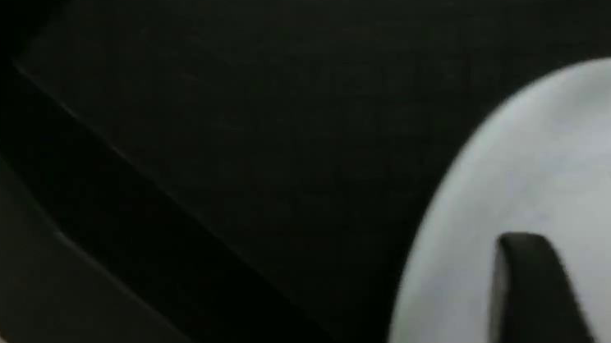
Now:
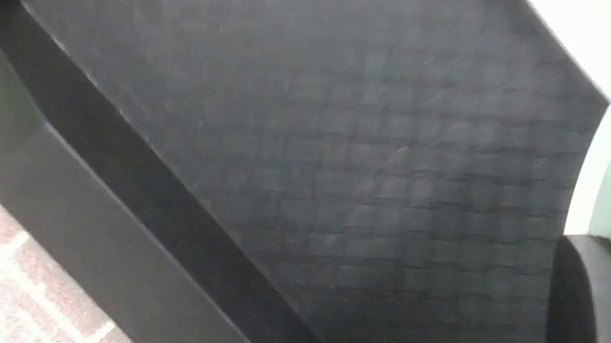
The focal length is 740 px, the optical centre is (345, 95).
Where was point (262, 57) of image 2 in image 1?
[330, 89]
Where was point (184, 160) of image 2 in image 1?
[248, 236]
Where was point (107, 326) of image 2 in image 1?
out of view
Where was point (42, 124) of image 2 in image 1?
[53, 227]
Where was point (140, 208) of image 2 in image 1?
[197, 319]
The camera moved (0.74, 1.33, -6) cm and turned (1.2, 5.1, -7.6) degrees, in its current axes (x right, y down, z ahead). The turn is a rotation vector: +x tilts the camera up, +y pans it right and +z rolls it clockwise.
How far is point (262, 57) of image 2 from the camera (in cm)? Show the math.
In image 1: (330, 89)
Lens distortion: small
Without the rotation = (330, 89) rotated by (-1.2, -5.1, 7.6) degrees = (264, 98)
Shift in y = 98 - 57 = 41 px
Pixels from centre = 98 - 95 = 3 px
Depth = (focal length · move down - pixels from centre · move ahead) / shift = (740 · 1.33 - 3 · (-6)) / 41 = (984.2 - (-18)) / 41 = 1002.2 / 41 = 24.4 cm
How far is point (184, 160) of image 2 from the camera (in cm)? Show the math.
In image 1: (248, 236)
Lens distortion: small
Without the rotation = (248, 236) rotated by (-1.2, -5.1, 7.6) degrees = (160, 236)
Shift in y = 236 - 160 = 76 px
Pixels from centre = 236 - 95 = 141 px
Depth = (focal length · move down - pixels from centre · move ahead) / shift = (740 · 1.33 - 141 · (-6)) / 76 = (984.2 - (-846)) / 76 = 1830.2 / 76 = 24.1 cm
